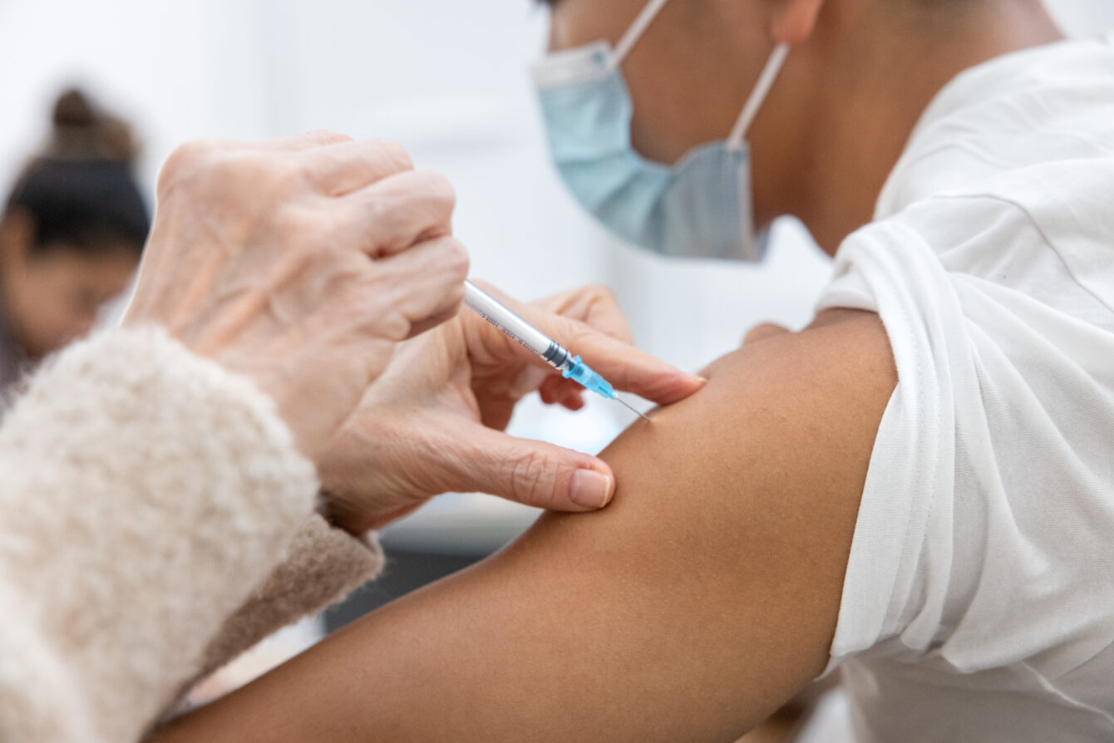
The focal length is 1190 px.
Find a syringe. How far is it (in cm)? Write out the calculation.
Pixel: (538, 343)
Edges: (465, 290), (648, 419)
Size in pixels = sqrt((648 - 465)^2 + (419 - 290)^2) = 224 px
Physical size: about 8.3 cm
Distance = focal length * physical size / size in pixels = 1190 * 8.3 / 224 = 44.1 cm
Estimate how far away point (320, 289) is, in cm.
36.5
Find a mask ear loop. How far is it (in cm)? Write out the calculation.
Pixel: (757, 95)
Edges: (731, 150), (786, 43)
Size in pixels = sqrt((786 - 731)^2 + (150 - 43)^2) = 120 px
Physical size: about 6.0 cm
Distance = focal length * physical size / size in pixels = 1190 * 6.0 / 120 = 59.5 cm
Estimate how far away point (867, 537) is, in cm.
38.3
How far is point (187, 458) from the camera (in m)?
0.333
